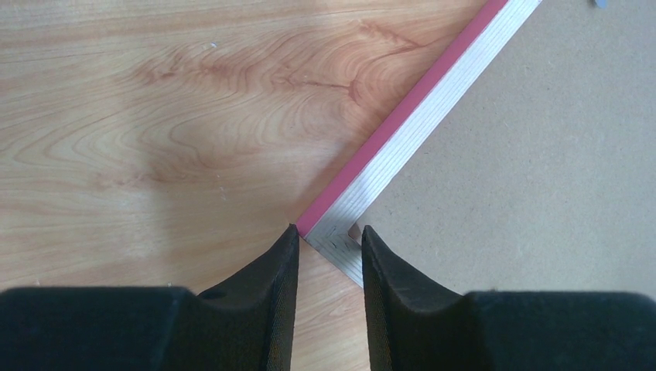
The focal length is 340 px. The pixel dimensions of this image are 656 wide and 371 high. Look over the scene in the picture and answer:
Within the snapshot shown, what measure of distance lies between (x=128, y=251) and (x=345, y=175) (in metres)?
0.096

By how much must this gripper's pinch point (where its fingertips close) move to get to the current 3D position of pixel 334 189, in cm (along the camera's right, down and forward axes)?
(0.1, -1.8, 0.7)

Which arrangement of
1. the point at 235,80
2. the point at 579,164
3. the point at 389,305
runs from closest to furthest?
the point at 389,305 → the point at 235,80 → the point at 579,164

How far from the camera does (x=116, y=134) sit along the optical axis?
0.410 ft

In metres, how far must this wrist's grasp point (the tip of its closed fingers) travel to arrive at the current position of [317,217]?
0.010

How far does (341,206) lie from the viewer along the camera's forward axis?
0.154 meters

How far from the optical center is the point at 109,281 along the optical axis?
0.132 metres

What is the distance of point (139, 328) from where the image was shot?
33 millimetres

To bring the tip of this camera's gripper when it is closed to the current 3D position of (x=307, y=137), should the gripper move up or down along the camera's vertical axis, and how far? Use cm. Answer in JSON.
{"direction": "up", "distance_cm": 4.2}

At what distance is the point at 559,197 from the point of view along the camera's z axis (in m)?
0.193

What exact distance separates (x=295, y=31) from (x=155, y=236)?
0.340 feet

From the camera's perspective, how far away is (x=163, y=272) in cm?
13.9

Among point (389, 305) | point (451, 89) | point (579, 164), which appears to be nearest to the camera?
point (389, 305)

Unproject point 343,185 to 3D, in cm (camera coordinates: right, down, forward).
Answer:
(0.5, -0.1, 15.6)

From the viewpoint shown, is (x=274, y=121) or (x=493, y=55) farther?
(x=493, y=55)

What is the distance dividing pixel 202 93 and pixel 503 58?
14.9cm

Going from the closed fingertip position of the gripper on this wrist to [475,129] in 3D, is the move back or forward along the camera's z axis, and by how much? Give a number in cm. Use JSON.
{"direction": "forward", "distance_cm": 2.2}

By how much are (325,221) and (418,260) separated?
0.057 m

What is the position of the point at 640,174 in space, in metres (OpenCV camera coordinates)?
(0.197, -0.009, 0.212)

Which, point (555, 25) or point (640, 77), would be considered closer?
point (555, 25)

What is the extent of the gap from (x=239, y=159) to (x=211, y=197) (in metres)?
0.020

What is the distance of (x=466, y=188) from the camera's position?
0.573 ft

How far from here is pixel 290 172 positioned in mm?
152

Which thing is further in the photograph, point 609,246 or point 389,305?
point 609,246

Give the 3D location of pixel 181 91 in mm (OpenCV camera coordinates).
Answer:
(-60, -38, 131)

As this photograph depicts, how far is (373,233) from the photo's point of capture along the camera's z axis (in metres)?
0.131

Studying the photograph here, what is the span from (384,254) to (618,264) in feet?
0.672
